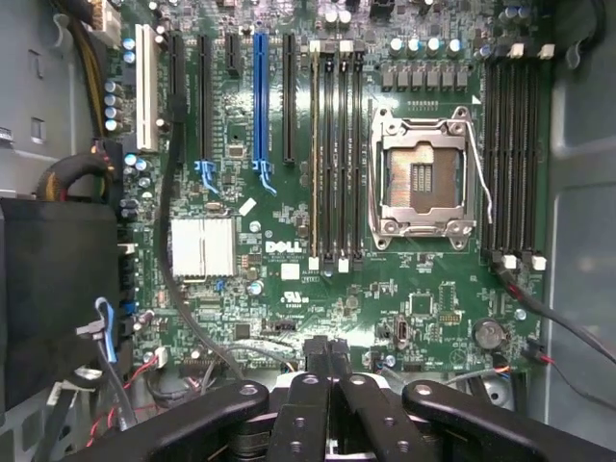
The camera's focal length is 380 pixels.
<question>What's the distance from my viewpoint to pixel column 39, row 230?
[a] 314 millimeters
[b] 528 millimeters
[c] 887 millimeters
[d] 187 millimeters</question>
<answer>d</answer>
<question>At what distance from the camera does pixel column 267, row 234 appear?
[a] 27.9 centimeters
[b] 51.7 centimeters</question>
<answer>a</answer>
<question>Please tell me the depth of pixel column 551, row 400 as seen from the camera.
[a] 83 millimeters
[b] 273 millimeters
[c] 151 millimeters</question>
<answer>b</answer>
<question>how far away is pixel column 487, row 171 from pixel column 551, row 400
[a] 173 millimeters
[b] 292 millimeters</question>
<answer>a</answer>
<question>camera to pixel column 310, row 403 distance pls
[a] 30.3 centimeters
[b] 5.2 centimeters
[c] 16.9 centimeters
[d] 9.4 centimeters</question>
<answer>d</answer>
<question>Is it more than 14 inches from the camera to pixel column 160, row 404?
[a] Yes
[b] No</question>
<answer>b</answer>
